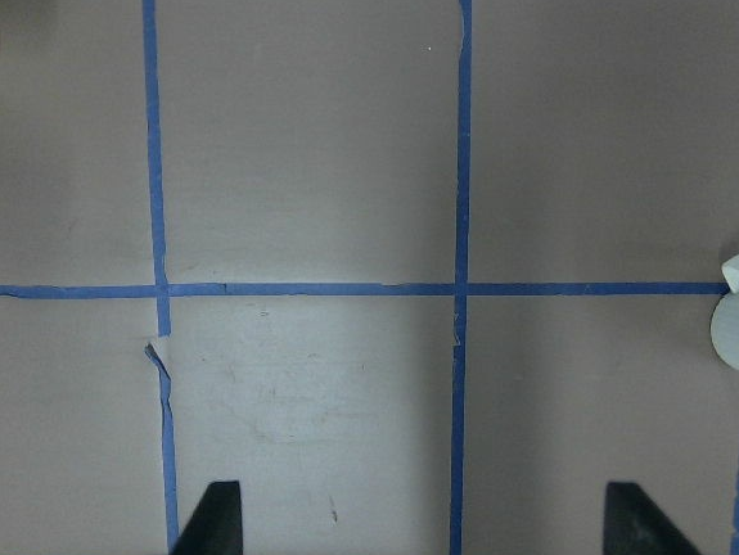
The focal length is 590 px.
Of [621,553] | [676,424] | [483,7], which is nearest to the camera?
[621,553]

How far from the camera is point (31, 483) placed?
501 millimetres

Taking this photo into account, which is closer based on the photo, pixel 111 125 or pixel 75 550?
pixel 111 125

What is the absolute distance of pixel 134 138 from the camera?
463 mm

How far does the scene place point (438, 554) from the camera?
1.663 feet

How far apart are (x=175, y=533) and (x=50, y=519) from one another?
107mm

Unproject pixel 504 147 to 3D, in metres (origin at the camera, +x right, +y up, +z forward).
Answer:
(0.105, 0.102, 0.462)

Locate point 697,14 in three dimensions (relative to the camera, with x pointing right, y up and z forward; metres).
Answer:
(0.248, 0.199, 0.447)

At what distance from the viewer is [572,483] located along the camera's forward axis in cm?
49.7

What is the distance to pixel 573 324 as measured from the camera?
1.574 ft

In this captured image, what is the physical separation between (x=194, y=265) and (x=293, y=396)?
0.13 meters

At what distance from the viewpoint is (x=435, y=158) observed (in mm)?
463

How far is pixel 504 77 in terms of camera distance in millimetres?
455

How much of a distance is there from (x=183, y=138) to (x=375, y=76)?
0.16m

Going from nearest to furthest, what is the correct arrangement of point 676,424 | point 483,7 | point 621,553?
point 621,553 → point 483,7 → point 676,424

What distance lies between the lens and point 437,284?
1.563ft

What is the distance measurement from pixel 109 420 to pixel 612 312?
0.42m

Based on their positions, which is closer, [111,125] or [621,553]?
[621,553]

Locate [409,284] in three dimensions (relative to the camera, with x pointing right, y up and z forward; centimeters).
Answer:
(3.2, -0.6, 47.7)

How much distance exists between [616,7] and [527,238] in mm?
185

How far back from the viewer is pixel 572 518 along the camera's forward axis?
501mm

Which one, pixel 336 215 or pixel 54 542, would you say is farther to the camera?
pixel 54 542

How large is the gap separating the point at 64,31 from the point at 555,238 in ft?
1.35
